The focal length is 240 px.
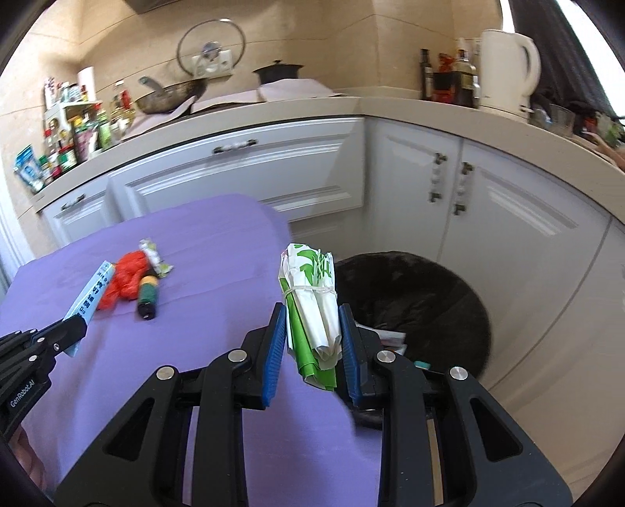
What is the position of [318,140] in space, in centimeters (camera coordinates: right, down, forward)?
(1.6, -32.1, 64.1)

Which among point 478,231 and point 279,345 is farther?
point 478,231

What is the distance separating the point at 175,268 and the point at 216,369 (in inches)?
9.75

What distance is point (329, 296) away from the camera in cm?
12.0

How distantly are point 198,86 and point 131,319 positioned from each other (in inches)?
33.17

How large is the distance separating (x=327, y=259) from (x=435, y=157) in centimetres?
43.9

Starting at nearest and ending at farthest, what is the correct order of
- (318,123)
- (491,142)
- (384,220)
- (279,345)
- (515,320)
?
(279,345) < (491,142) < (515,320) < (318,123) < (384,220)

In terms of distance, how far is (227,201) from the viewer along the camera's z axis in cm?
43.2

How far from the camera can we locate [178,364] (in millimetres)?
162

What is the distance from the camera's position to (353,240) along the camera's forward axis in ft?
3.109

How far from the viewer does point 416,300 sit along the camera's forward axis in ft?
1.247

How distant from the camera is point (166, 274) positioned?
26.1 centimetres

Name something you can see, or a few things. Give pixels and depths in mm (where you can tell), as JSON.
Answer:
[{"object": "black-lined bin", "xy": [430, 296], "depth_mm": 363}, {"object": "rubber band", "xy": [311, 288]}, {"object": "white kettle", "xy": [508, 74]}, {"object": "green-and-orange tube", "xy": [147, 298], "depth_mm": 202}]

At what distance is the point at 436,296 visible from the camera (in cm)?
35.1

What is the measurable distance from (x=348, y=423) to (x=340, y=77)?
3.978 feet

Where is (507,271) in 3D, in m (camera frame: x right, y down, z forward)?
(0.378, 0.038, 0.355)

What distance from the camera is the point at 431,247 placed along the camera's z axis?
57.6 centimetres

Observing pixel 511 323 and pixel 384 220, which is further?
pixel 384 220
